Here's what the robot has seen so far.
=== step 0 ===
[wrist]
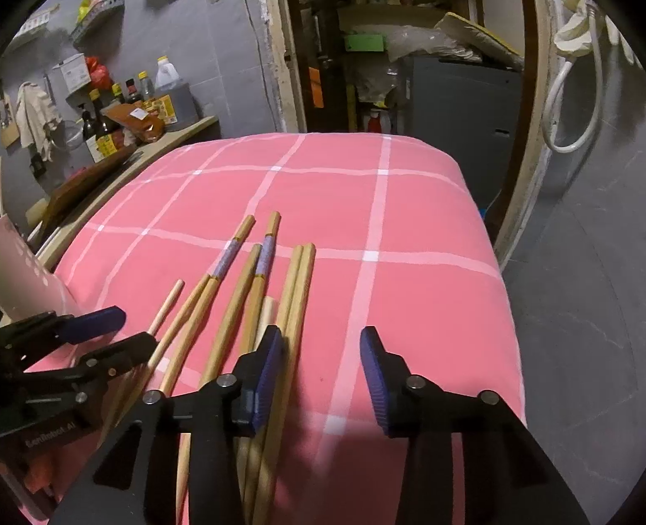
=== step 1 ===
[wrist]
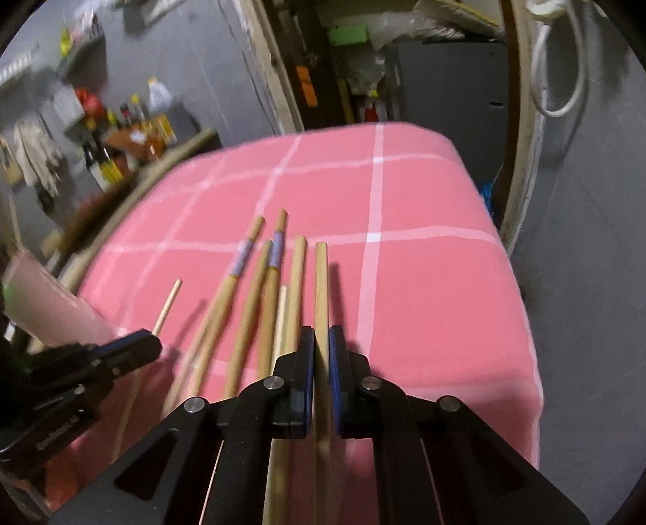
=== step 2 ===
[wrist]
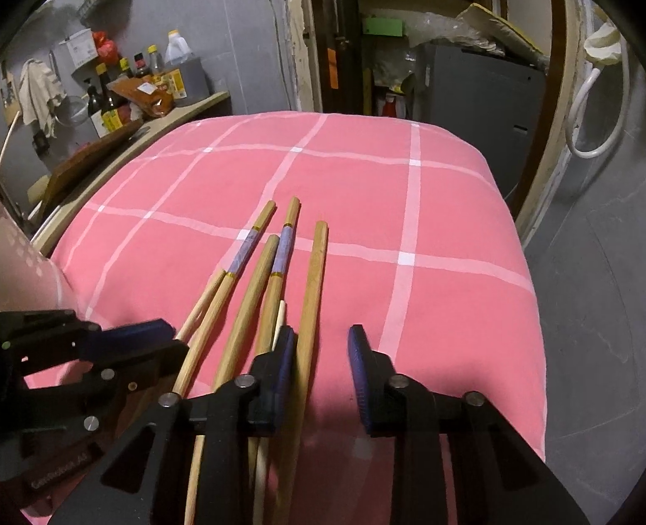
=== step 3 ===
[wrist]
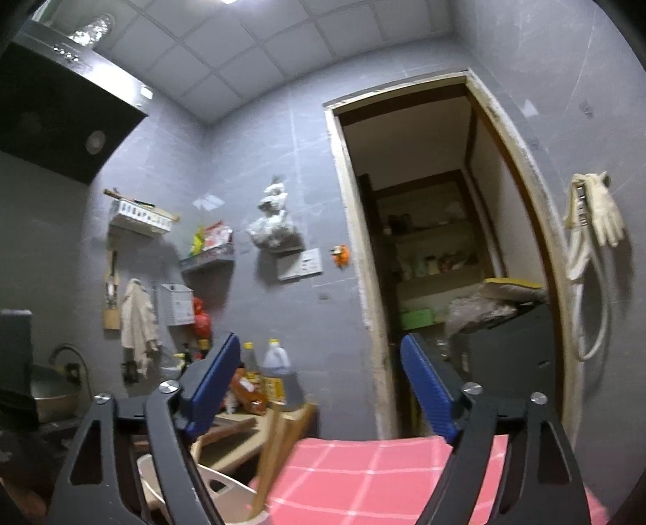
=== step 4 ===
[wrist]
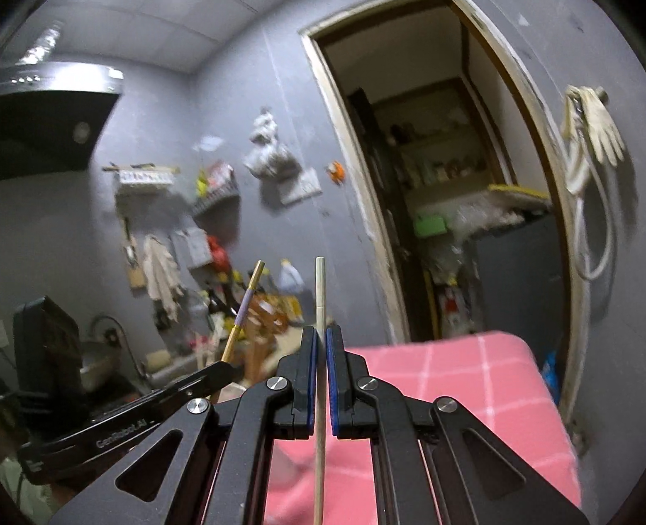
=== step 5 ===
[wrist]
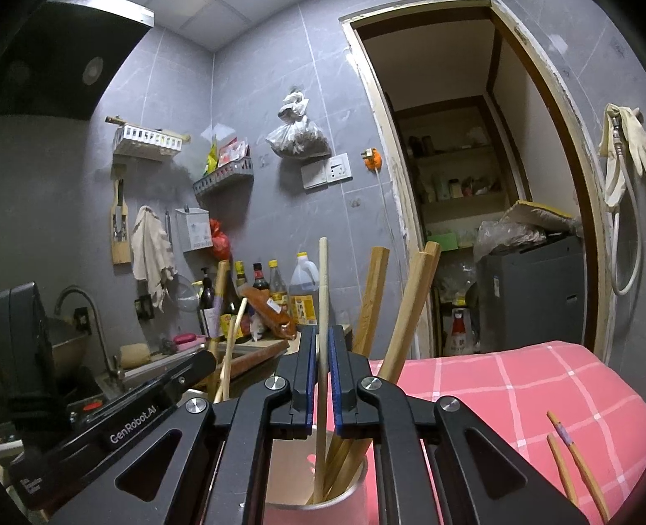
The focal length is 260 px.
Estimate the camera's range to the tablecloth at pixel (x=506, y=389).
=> 0.243 meters
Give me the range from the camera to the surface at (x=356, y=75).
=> 0.732 meters
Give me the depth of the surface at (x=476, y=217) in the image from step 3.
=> 1.789 meters
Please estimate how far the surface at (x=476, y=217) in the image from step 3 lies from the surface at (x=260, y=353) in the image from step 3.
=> 1.868 meters
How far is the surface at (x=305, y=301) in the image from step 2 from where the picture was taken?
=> 0.129 meters
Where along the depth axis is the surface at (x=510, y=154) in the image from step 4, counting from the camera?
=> 1.302 meters
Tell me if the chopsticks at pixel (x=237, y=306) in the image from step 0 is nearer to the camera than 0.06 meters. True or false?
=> false
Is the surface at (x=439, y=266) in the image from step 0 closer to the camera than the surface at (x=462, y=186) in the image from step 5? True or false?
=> true
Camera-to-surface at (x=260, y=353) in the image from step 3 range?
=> 0.912 meters
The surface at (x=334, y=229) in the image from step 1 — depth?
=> 0.189 meters
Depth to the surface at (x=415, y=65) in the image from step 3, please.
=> 0.904 meters
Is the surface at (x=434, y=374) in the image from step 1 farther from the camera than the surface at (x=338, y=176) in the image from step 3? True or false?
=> false
